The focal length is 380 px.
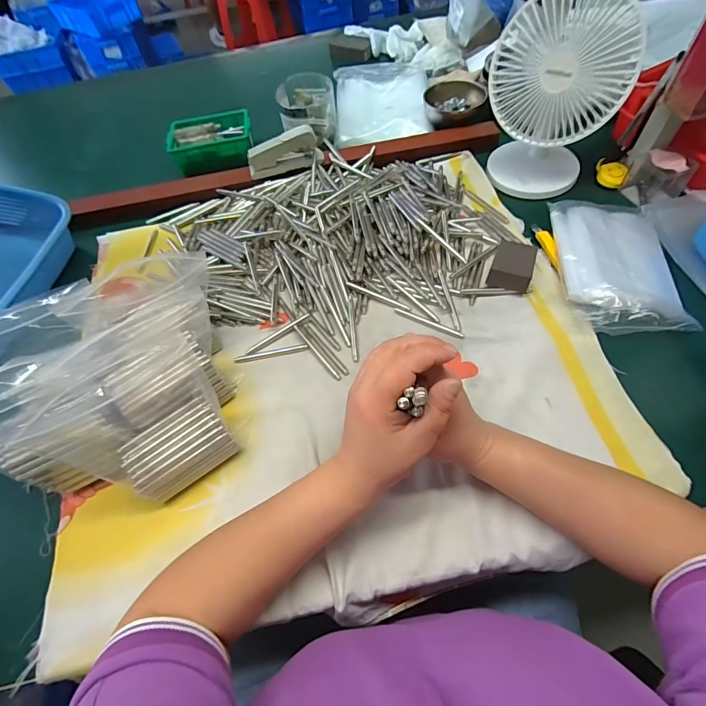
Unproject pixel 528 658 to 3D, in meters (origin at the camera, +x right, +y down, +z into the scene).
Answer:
(0.115, 0.199, 0.249)

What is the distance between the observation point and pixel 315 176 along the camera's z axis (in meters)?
0.65

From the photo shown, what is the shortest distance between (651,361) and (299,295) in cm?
48.3

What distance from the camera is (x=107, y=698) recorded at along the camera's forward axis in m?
0.22

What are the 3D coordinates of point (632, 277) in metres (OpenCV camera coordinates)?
(0.331, -0.090, 0.452)

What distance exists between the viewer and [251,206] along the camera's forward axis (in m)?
0.62

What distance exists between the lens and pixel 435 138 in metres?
0.69

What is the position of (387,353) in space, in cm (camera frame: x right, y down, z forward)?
(2.5, 0.0, 27.4)

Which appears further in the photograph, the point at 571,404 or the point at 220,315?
the point at 220,315

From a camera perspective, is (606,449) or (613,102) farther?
(613,102)

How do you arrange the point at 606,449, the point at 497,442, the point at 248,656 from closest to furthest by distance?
the point at 497,442, the point at 606,449, the point at 248,656

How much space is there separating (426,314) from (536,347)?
0.13 metres

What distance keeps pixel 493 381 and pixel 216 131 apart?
0.68 meters

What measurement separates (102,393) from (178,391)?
2.63 inches

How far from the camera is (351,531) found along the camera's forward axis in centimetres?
36.1

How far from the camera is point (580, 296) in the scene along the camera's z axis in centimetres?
45.5

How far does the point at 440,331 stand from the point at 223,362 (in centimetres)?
27.6

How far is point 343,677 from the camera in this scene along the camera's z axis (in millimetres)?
261

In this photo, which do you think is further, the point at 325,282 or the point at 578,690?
the point at 325,282

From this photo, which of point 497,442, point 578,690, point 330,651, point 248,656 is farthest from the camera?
point 248,656

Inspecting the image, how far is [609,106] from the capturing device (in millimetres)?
476

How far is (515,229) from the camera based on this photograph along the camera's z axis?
561mm

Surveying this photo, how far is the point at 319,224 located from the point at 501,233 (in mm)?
265
